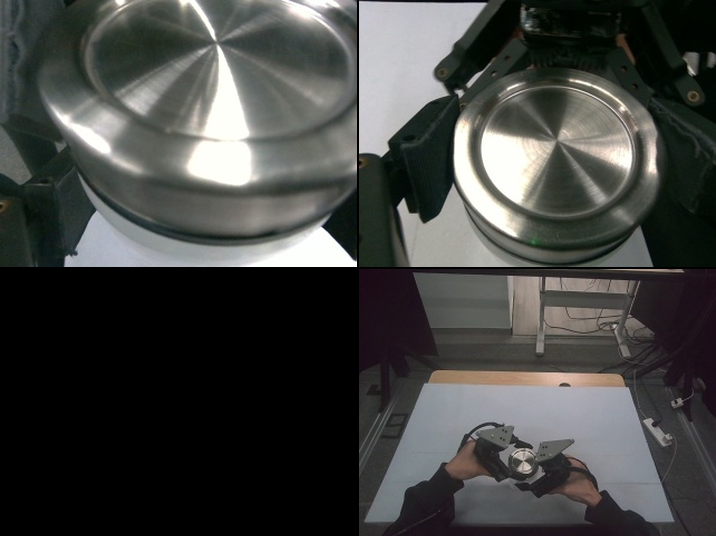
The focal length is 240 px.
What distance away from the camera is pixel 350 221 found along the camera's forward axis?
0.241ft

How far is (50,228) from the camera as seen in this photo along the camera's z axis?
0.069m

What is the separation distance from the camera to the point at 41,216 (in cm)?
6.7

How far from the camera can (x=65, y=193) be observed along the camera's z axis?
0.068 m

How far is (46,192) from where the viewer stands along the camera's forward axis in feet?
0.208

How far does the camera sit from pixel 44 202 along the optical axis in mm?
65

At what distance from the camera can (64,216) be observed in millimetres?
69
